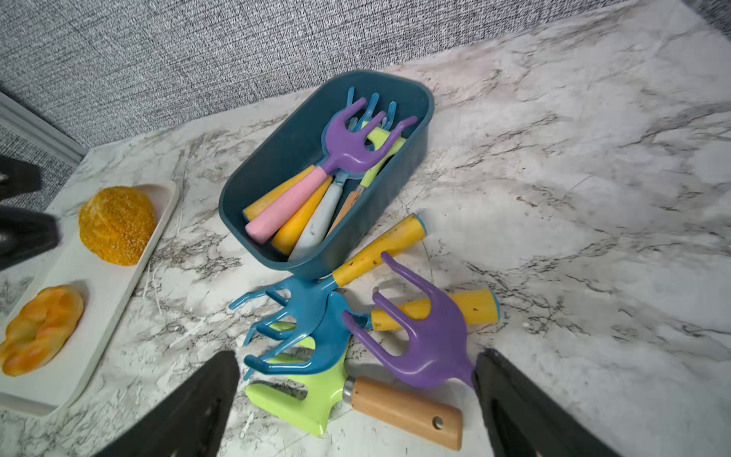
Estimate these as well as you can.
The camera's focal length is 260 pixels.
[request] What's the range from the camera to the green rake at (316, 400)?
[reply] About 211 millimetres.
[request] Please give distance of the white tray at (110, 277) from the loose purple rake at (431, 340).
[reply] About 459 millimetres.
[request] Tell which is farther away: pixel (489, 148) or the loose purple rake at (431, 340).
[reply] Pixel (489, 148).
[request] How far off is the white tray at (110, 277) from whoever took this picture?
[reply] About 379 millimetres.
[request] How far away does pixel (252, 168) sit from the point where this was shot?
[reply] About 309 millimetres.
[request] Is pixel (278, 154) out past 800 millimetres from the camera? Yes or no?
[reply] No.
[request] Estimate the distance between the camera and pixel (357, 386).
[reply] About 205 millimetres.
[request] What distance is pixel (453, 419) from the camera at?
[reply] About 173 millimetres.
